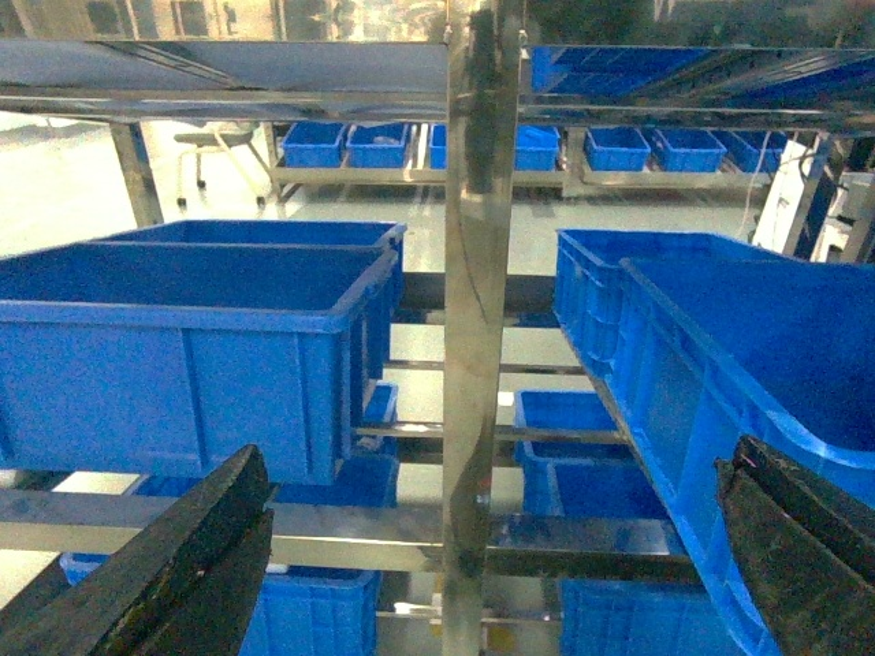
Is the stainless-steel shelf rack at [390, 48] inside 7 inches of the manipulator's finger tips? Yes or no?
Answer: No.
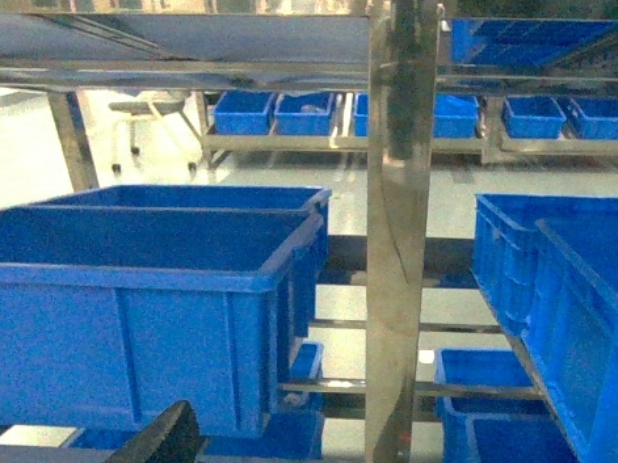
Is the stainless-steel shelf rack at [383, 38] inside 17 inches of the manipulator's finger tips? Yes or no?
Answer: Yes.
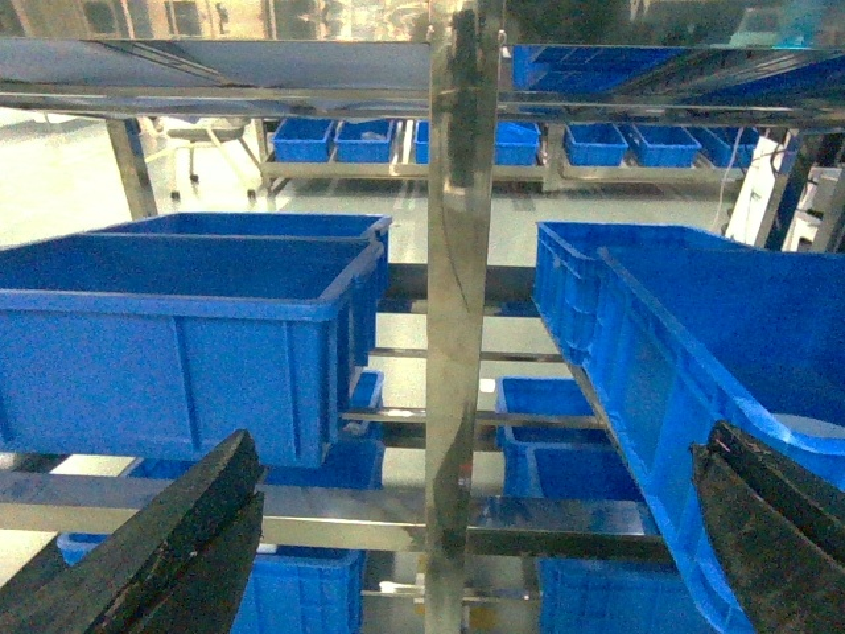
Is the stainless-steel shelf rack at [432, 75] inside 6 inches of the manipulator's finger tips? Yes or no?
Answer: No.
